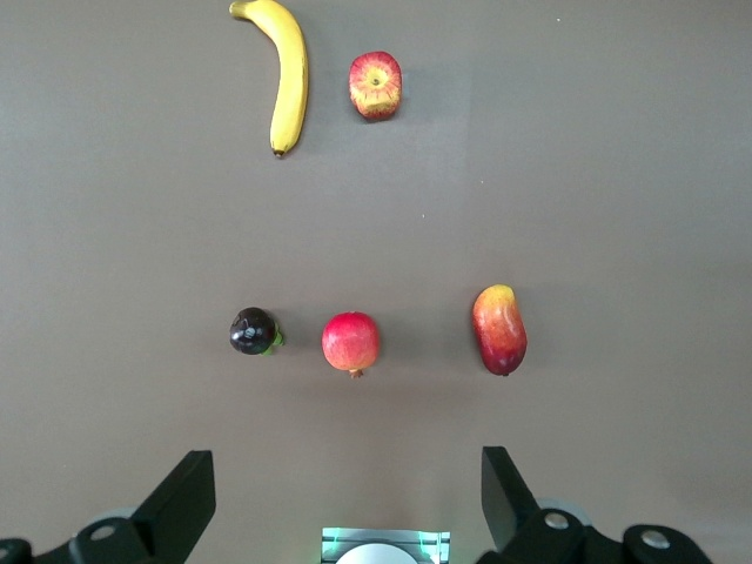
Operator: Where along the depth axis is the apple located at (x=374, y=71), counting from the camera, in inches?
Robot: 20.8 inches from the camera.
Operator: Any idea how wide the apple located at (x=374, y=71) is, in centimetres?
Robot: Approximately 6.1 centimetres.
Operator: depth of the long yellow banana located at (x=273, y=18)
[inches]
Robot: It's about 21.5 inches away.
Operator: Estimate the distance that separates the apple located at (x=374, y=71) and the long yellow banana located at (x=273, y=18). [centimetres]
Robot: Looks like 14.3 centimetres.
